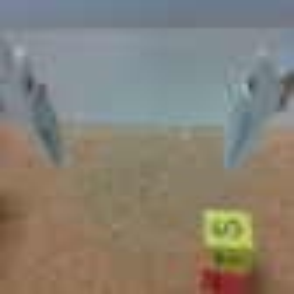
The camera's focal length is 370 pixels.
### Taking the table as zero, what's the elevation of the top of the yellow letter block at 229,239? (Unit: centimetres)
7.0

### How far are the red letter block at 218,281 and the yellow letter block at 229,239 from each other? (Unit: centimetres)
4.8

